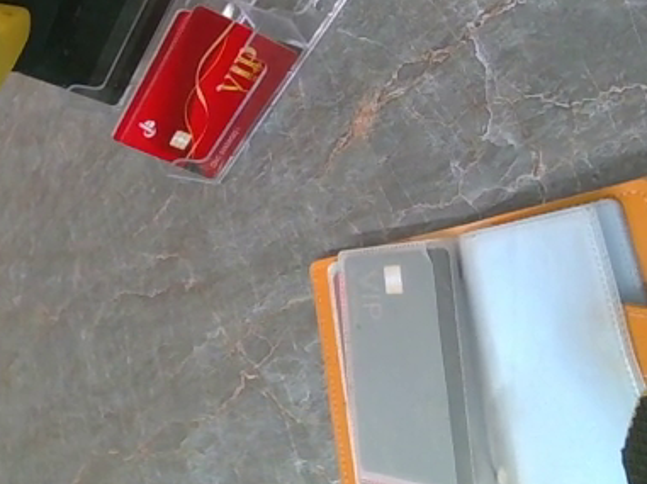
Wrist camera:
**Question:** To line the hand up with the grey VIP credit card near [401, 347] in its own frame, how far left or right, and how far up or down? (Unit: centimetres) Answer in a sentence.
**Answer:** It's 4 cm right and 10 cm down.

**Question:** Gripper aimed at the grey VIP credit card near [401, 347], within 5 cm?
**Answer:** no

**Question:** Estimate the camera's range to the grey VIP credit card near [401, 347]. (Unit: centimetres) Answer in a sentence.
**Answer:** It's about 26 cm away.

